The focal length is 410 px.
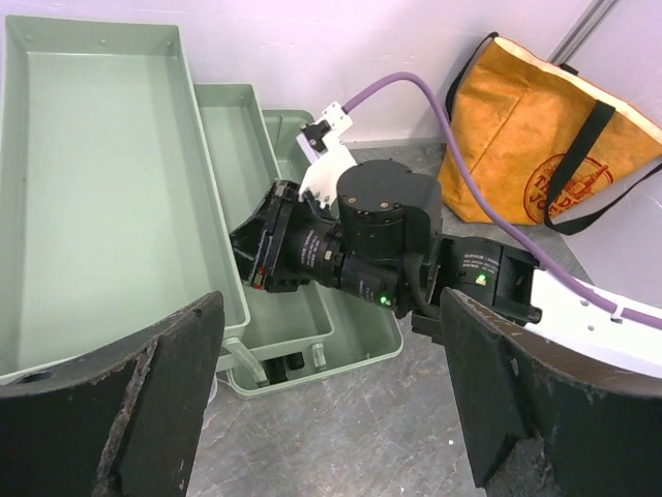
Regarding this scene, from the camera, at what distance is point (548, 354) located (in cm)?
8.8

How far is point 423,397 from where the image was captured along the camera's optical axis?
0.591 m

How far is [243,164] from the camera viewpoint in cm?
53.9

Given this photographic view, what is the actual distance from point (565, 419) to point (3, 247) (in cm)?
37.6

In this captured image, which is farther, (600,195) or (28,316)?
(600,195)

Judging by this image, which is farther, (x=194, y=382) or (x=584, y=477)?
(x=194, y=382)

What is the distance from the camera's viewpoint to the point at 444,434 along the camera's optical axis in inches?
22.45

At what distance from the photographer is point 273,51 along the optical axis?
0.617 m

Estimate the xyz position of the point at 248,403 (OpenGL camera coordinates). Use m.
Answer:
(-0.114, -0.198, -0.520)

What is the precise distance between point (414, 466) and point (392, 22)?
0.662 metres

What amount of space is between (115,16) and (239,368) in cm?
45.4

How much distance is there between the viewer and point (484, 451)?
0.106 metres

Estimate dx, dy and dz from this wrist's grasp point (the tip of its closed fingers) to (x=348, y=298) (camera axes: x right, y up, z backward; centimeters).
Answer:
(1.8, -5.5, -47.0)

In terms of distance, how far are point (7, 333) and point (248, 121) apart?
389 millimetres

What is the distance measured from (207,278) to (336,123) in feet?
0.577

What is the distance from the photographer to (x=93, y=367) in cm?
8.2

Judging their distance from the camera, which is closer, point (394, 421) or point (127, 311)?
point (127, 311)

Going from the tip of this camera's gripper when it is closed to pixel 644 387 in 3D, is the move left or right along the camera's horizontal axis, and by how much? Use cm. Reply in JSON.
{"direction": "right", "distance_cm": 5.0}

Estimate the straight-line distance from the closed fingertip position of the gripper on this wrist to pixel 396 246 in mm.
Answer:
140

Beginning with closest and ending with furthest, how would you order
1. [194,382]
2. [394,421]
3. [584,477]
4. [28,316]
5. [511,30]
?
[584,477]
[194,382]
[28,316]
[394,421]
[511,30]

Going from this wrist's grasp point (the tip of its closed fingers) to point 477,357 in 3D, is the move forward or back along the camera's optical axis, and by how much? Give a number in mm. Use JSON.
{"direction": "back", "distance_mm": 38}

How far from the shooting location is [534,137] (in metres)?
0.739

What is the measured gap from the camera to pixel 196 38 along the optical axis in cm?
55.7

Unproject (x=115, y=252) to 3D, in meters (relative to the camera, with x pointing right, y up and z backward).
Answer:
(-0.195, -0.002, -0.353)

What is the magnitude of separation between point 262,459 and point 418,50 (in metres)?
0.689

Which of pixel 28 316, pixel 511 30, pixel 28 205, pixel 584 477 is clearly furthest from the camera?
pixel 511 30

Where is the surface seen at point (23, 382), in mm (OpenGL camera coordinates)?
(-58, -24, -74)
